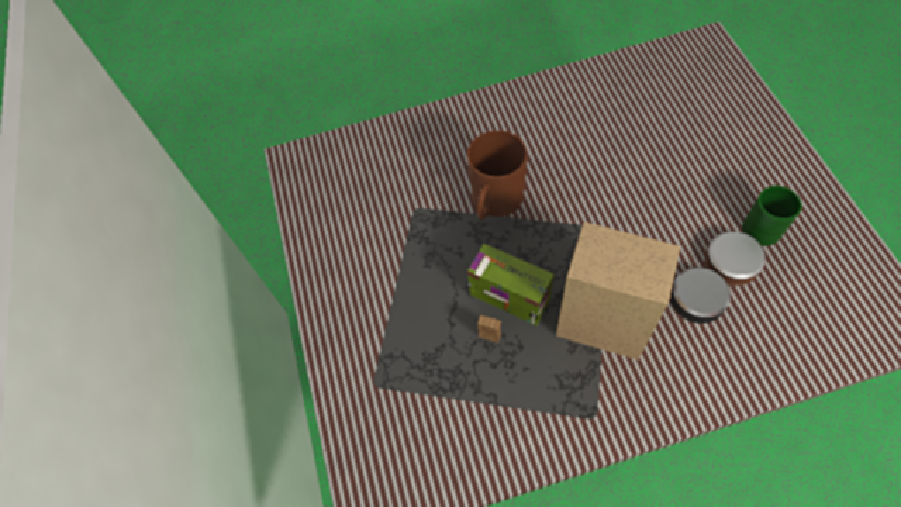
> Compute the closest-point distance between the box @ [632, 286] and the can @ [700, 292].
3 centimeters
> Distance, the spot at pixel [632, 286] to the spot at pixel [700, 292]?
23 centimeters
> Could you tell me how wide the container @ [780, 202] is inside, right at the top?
6 centimeters
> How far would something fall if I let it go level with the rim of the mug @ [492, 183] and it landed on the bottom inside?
12 centimeters
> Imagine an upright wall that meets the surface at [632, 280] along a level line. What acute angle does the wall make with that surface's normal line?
0 degrees
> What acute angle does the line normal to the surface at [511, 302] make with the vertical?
90 degrees
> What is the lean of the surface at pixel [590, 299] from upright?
0 degrees
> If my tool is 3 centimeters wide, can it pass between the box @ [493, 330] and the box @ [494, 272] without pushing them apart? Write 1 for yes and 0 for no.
1
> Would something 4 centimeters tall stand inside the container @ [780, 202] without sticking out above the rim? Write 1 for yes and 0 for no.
1
